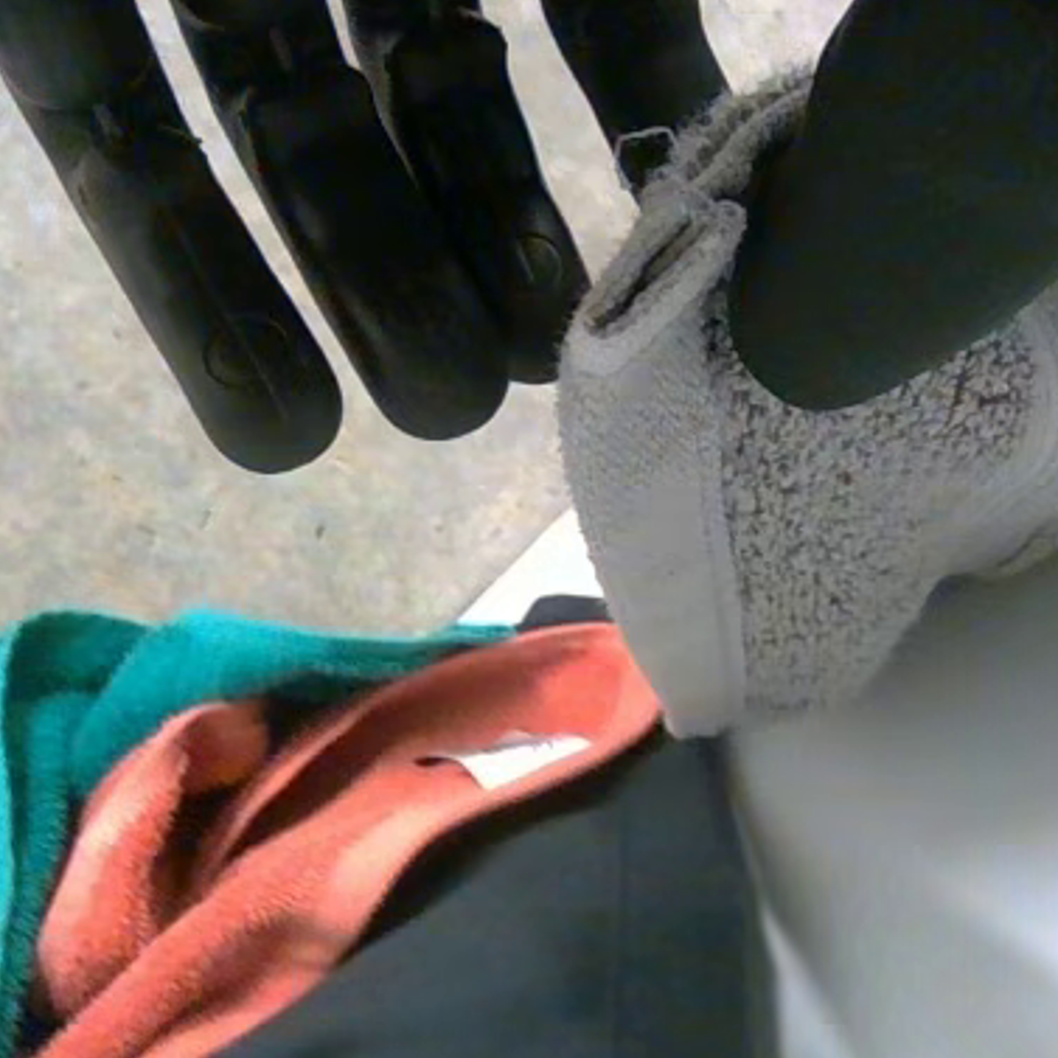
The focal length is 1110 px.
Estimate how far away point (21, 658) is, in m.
0.349
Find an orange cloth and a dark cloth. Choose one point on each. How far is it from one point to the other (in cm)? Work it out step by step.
Orange cloth: at (203, 905), depth ≈ 28.5 cm
Dark cloth: at (557, 966), depth ≈ 26.1 cm
Gap across the image ≈ 9.2 cm
Depth gap = 28.5 − 26.1 = 2.4 cm
Total distance = √(gap across the image² + depth gap²) = √(9.2² + 2.4²) = 9.5 cm
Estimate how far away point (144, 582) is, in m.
0.628
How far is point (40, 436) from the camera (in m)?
0.605
